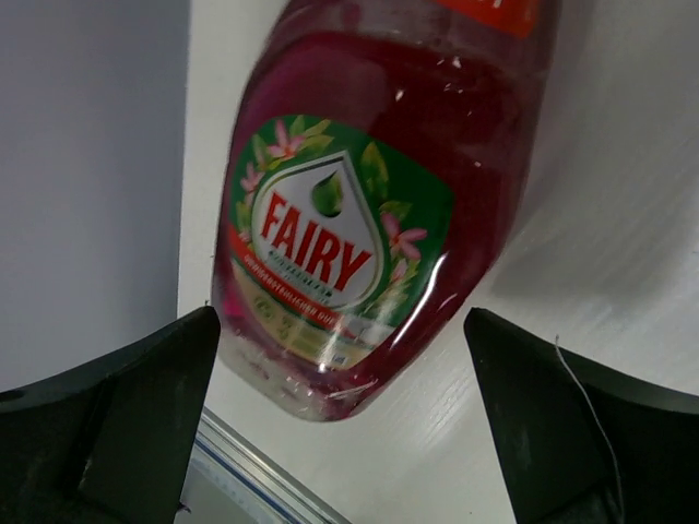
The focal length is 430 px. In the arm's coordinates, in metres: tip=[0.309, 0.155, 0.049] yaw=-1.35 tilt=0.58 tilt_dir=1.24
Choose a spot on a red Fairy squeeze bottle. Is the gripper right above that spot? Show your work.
Red Fairy squeeze bottle: at (362, 207)
Where the gripper would land: (345, 321)
Gap right in the picture ≈ 0.012 m
Gap up in the picture ≈ 0.052 m
Picture right, in the arm's axes = (cos(yaw), sin(yaw)) = (cos(-1.35), sin(-1.35)) = (0.219, -0.976)
Picture up, in the arm's axes = (-sin(yaw), cos(yaw)) = (0.976, 0.219)
Move = gap right × picture right + gap up × picture up = 0.012 × (0.219, -0.976) + 0.052 × (0.976, 0.219) = (0.053, 0.000) m
Target = tip + move = (0.309, 0.155) + (0.053, 0.000) = (0.362, 0.155) m
Distance to move = √(0.053² + 0.000²) = 0.053 m
Lined up (within 0.02 m)? 0.053 ≥ 0.02, so no
